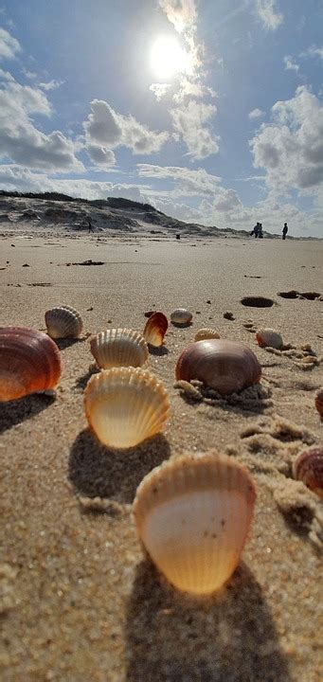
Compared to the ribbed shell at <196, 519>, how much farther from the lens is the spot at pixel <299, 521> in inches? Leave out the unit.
1.0
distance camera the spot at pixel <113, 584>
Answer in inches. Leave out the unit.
4.5
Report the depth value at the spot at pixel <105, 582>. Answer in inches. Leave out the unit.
4.5
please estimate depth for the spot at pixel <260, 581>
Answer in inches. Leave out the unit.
4.6
